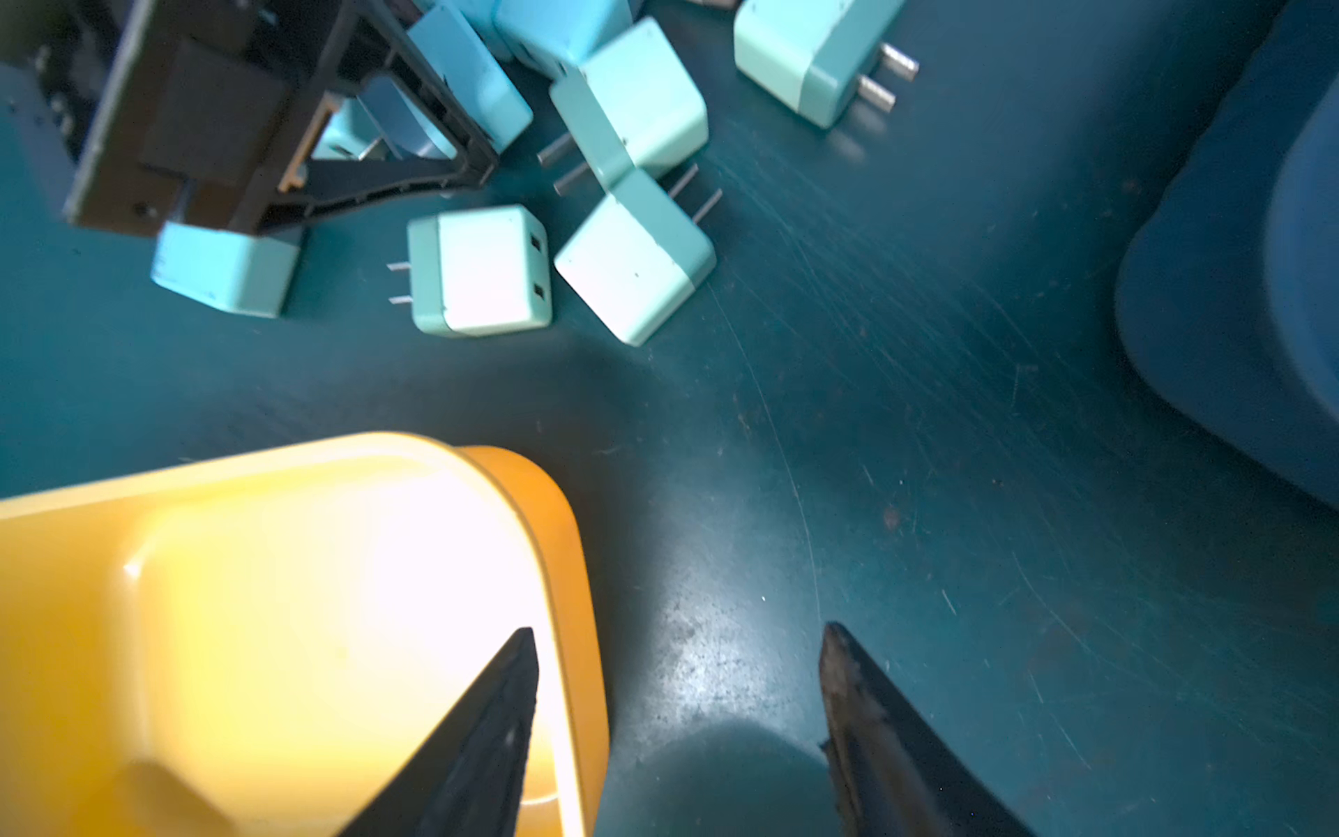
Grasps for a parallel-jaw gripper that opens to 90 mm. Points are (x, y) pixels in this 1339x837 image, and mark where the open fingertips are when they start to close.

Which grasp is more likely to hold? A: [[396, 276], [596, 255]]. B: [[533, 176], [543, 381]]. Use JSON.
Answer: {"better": "B", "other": "blocked"}

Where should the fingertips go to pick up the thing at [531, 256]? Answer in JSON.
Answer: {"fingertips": [[494, 390], [510, 176]]}

